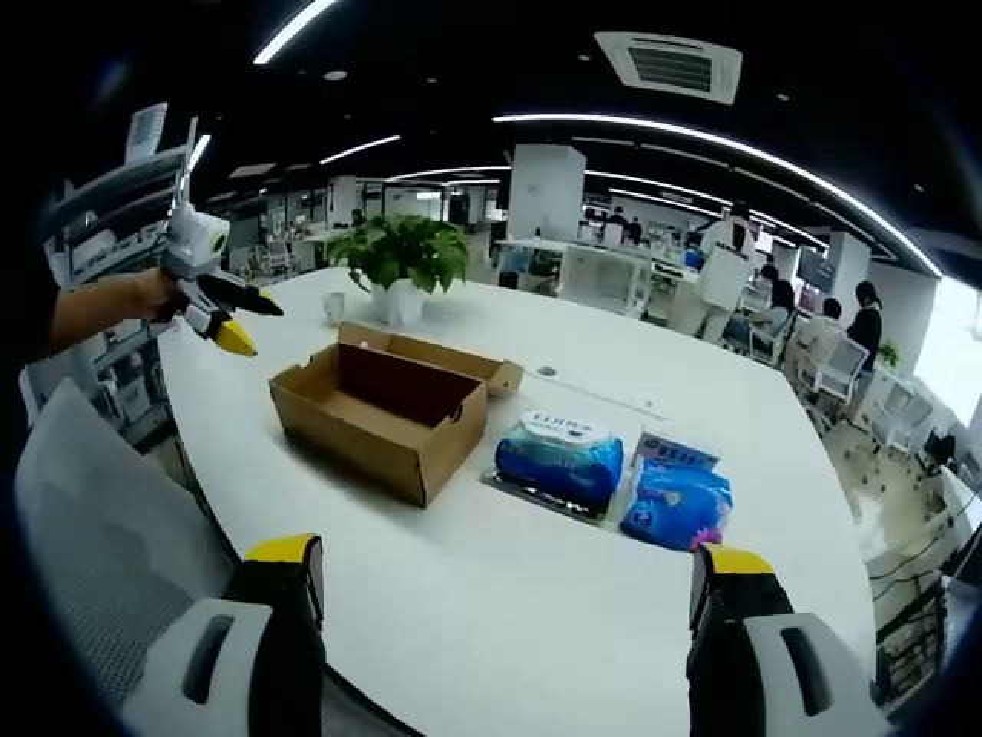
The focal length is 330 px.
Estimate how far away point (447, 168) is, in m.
4.887
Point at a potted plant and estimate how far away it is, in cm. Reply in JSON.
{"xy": [407, 254], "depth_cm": 71.0}
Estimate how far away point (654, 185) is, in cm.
479.2
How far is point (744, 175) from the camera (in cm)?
342.1
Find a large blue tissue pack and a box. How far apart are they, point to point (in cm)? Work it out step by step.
Large blue tissue pack: pixel (563, 456), depth ≈ 35.3 cm
Box: pixel (390, 413), depth ≈ 48.4 cm
Offset across the image ≈ 24.8 cm
Depth offset = 48.4 - 35.3 = 13.1 cm
Straight-line distance = √(offset across the image² + depth offset²) = √(24.8² + 13.1²) = 28.0 cm
